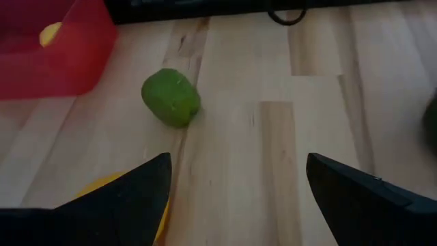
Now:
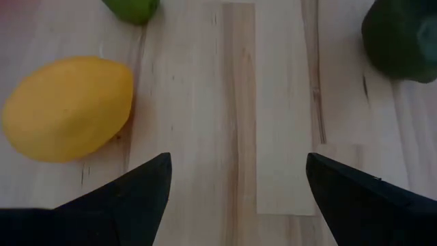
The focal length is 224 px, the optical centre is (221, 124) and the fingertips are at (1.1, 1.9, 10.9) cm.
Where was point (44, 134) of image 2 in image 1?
out of view
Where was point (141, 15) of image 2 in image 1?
[182, 119]
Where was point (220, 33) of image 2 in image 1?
[258, 134]
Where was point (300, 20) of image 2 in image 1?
[345, 117]
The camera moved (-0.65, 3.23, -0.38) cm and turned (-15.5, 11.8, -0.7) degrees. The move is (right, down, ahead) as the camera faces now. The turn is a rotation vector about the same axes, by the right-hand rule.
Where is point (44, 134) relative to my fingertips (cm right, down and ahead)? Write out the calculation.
Match in image 1: out of view, so can't triangulate
Depth ≈ 11.4 cm
Right of the camera ≈ -9.2 cm
Down from the camera ≈ 0.6 cm
Offset = (right, down, depth) − fingertips = (-9.2, 0.6, 11.4) − (1.1, 1.9, 10.9) = (-10.3, -1.3, 0.5) cm
Would closing now pinch that exact spot? no
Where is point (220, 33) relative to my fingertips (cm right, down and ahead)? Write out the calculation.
Match in image 1: (258, 134)
Lens distortion: small
With the camera's turn undone = (258, 134) rotated by (15.5, -11.8, 0.7) degrees = (212, 73)
Parallax in y = 73 − 33 = 40 px
Pixels from centre = 73 − 124 = -51 px
Depth = (focal length × move down − pixels from centre × move ahead) / parallax = (224 × 3.23 − (-51) × (-0.38)) / 40 = (723.52 − 19.38) / 40 = 704.14 / 40 = 17.6 cm
Right of the camera = (x − centre x) × depth / focal length = (220 − 221) × 17.6 / 224 = -0.1 cm
Down from the camera = (y − centre y) × depth / focal length = (33 − 124) × 17.6 / 224 = -7.2 cm
Offset = (right, down, depth) − fingertips = (-0.1, -7.2, 17.6) − (1.1, 1.9, 10.9) = (-1.2, -9.1, 6.7) cm
Would closing now pinch that exact spot? no
